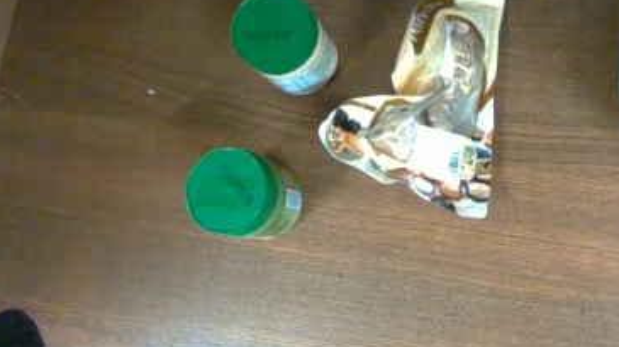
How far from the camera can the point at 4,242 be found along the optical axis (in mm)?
595

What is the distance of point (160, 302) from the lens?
1.724 ft

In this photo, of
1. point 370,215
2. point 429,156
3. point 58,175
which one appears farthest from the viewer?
point 58,175

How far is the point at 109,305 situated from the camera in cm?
54.3

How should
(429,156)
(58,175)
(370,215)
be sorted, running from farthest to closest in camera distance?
(58,175) > (370,215) > (429,156)

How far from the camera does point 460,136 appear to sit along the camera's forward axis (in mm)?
425

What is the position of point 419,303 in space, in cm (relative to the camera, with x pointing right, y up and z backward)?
(9.0, -10.6, -44.5)

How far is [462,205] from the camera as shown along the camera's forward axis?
0.42 m

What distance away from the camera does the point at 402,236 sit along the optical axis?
457mm

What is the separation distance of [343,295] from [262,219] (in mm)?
105

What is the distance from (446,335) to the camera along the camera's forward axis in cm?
43.4

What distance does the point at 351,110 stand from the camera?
433 mm

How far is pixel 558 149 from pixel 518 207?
0.189 ft

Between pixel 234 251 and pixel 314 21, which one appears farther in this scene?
pixel 234 251

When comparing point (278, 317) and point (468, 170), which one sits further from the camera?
point (278, 317)

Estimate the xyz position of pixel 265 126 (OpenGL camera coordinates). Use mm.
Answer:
(-38, 44, -516)

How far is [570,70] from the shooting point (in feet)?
1.41

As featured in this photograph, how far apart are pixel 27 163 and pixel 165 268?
0.19 metres

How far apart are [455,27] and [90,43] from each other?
0.38m

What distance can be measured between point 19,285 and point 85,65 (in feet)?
0.74

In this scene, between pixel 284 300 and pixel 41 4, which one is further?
pixel 41 4

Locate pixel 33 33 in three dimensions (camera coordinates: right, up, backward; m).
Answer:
(-0.291, 0.151, -0.627)

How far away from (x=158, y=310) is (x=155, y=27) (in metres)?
0.28
